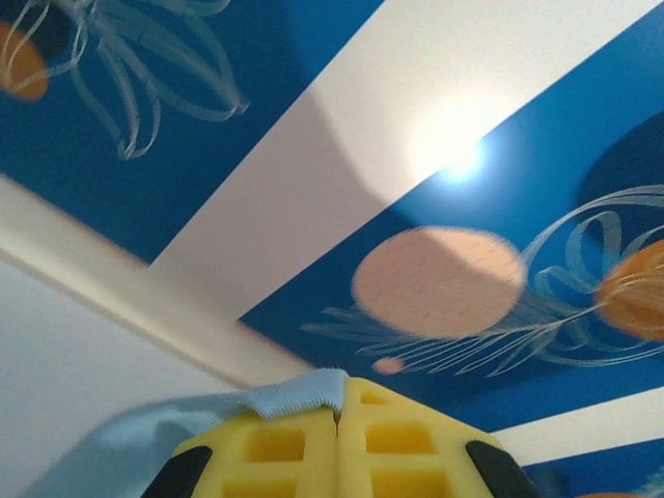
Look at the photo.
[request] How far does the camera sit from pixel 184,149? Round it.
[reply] about 0.36 meters
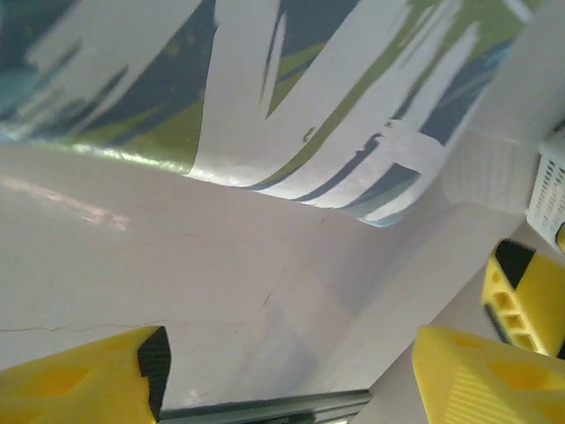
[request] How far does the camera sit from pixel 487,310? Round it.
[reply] about 0.20 meters
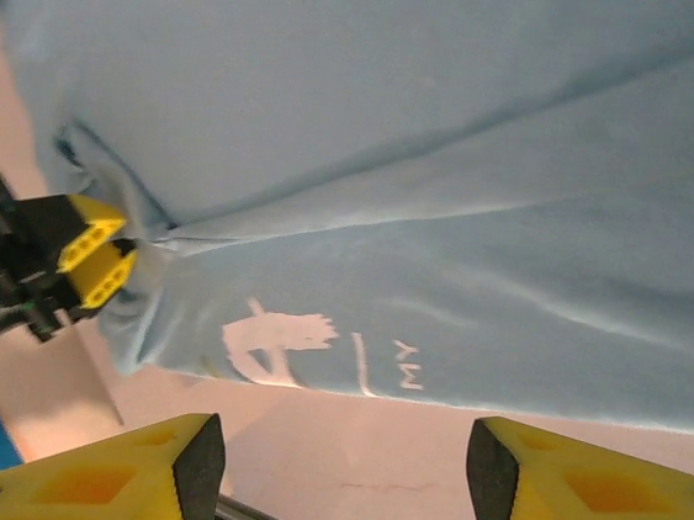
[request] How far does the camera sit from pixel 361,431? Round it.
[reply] about 0.29 meters
